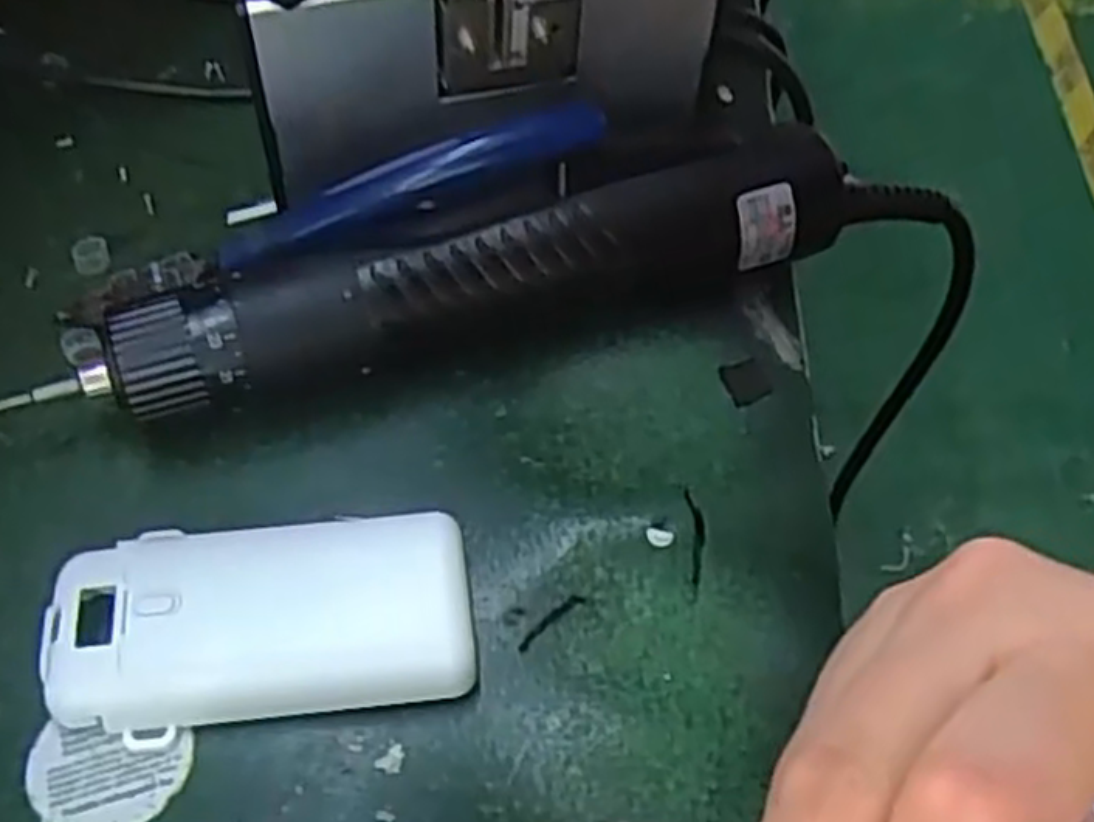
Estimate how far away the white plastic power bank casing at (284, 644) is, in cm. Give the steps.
Edges: (39, 655), (471, 595)
Actual size ≈ 9.9 cm
Size in the image = √((471 - 39)² + (655 - 595)²) = 436 px
Focal length ≈ 1130 px
Depth = focal length · actual size / size in the image = 1130 · 9.9 / 436 = 25.7 cm
